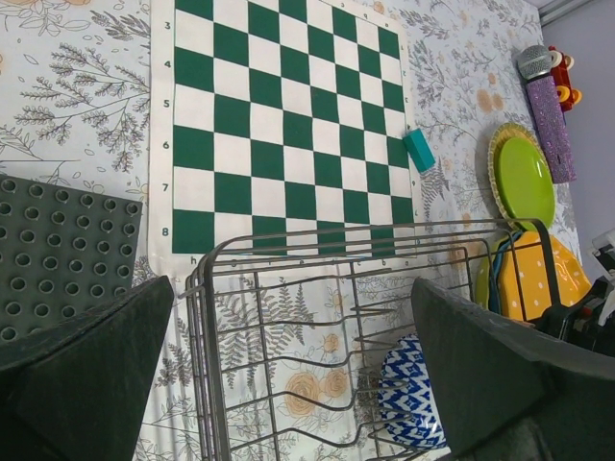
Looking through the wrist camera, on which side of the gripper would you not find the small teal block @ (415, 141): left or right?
left
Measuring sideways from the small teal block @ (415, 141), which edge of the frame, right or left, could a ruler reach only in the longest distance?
left
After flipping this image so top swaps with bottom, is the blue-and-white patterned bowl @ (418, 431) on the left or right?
right
